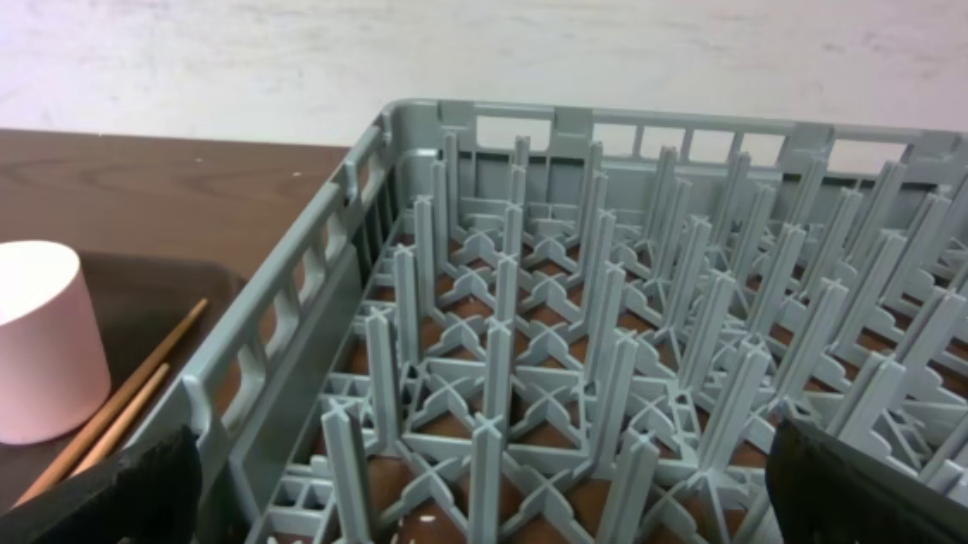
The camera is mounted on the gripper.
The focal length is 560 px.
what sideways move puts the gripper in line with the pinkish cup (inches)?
8.4 to the left
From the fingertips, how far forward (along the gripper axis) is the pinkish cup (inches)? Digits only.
5.5
